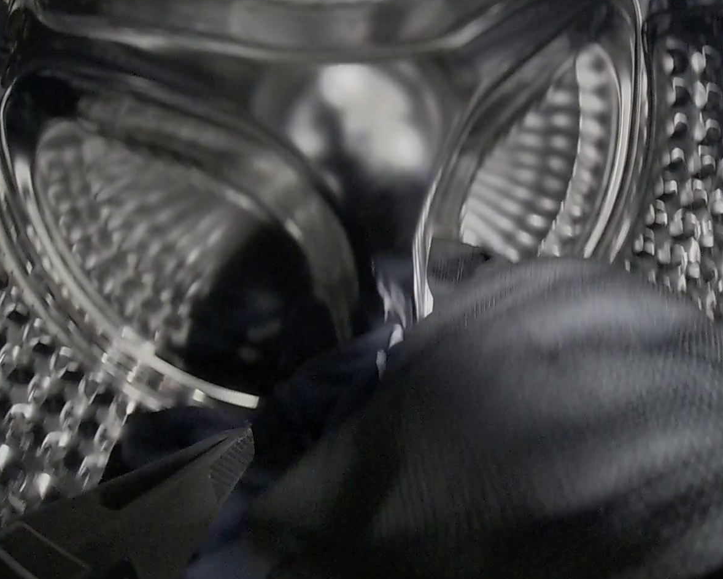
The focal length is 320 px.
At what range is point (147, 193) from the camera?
175 millimetres

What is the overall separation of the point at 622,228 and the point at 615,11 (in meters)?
0.19

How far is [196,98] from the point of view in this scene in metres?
0.14

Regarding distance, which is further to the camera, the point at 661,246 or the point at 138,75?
the point at 661,246

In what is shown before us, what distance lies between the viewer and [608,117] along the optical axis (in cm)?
19.4

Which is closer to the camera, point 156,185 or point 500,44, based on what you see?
point 500,44

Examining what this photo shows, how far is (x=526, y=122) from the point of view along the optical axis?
175 millimetres

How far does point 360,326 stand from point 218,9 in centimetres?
20.5

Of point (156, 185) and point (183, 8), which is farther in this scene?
point (156, 185)

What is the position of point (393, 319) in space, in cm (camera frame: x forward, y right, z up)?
(21.1, 2.1, -2.0)

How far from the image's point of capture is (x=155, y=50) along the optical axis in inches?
5.10

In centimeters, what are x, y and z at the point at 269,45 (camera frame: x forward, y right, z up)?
(13.4, -5.0, 12.3)

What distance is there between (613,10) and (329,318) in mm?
326

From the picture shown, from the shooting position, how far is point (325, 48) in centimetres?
13.6

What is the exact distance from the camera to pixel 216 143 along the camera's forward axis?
15.7cm

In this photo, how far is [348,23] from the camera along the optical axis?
130mm

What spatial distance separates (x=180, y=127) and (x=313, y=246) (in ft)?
0.33
